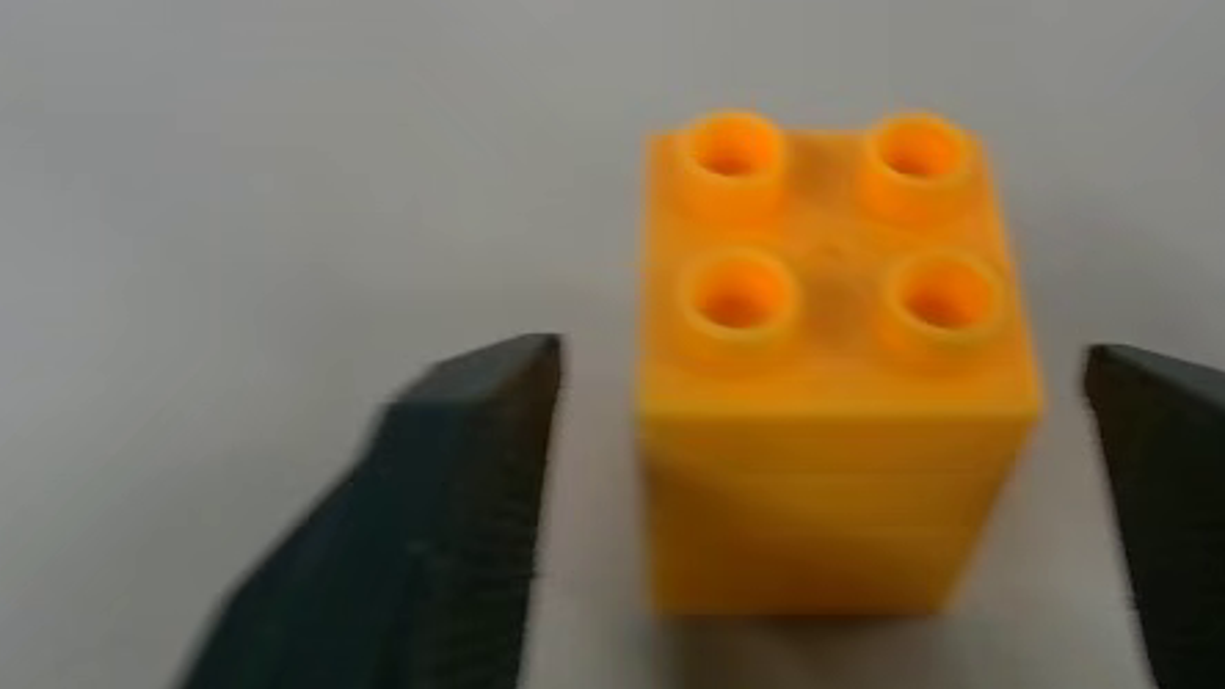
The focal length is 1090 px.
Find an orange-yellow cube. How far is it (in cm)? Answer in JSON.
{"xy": [826, 365], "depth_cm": 8.6}
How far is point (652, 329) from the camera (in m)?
0.089
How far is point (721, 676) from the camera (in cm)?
10.3
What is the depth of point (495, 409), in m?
0.078
